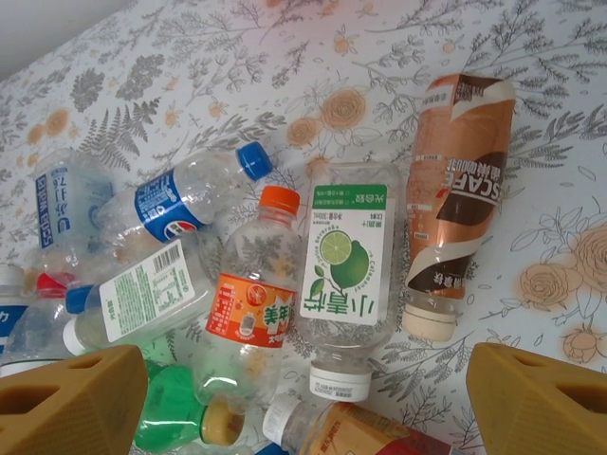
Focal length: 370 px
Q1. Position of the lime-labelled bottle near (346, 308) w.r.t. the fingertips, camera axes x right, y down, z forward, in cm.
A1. (2.6, 1.8, 14.6)

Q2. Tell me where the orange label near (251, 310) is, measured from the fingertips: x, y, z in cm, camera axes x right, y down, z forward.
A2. (-3.6, 2.2, 15.6)

